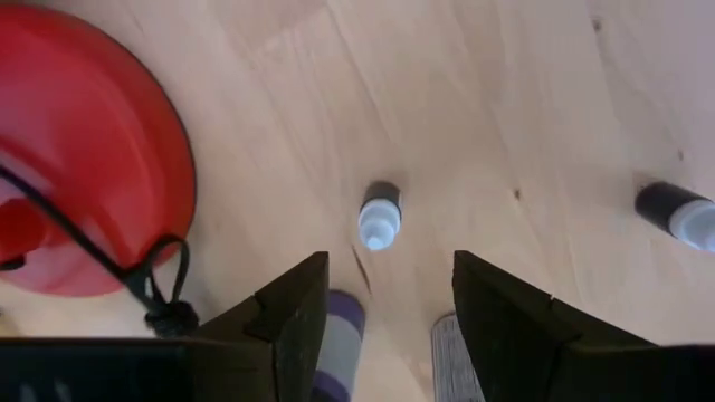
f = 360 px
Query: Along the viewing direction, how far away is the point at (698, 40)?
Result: 14.3 centimeters.
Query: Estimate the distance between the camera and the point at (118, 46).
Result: 16.8 centimeters.
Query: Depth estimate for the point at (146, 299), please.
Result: 18.2 centimeters.
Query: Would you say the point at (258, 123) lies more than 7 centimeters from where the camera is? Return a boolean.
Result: True
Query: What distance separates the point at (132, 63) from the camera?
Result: 16.7 centimeters.
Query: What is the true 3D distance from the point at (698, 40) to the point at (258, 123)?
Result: 18.9 centimeters.
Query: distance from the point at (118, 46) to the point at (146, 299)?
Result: 12.3 centimeters.
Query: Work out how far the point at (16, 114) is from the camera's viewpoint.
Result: 16.0 centimeters.
